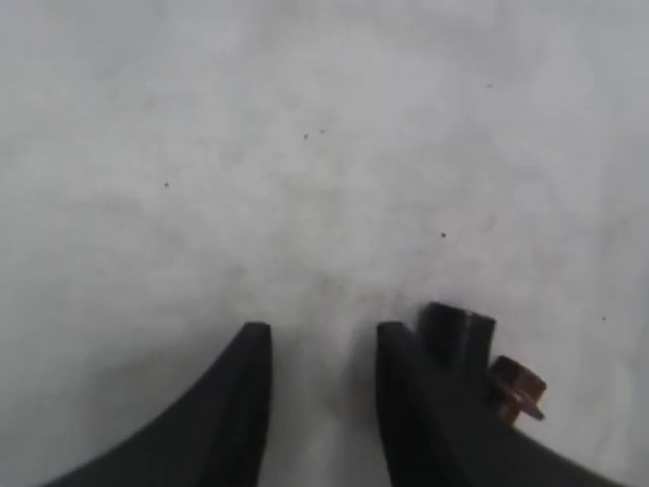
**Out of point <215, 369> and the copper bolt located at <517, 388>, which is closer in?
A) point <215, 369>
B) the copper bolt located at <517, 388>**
A)

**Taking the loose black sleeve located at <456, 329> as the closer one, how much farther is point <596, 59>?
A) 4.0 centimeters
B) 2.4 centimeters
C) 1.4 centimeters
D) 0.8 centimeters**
A)

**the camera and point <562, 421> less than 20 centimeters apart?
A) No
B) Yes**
B)

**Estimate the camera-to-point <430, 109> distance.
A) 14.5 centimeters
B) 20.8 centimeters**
A)

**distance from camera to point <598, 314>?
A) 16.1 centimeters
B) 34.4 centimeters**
A)

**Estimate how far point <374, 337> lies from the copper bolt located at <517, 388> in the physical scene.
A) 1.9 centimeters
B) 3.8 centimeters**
B)

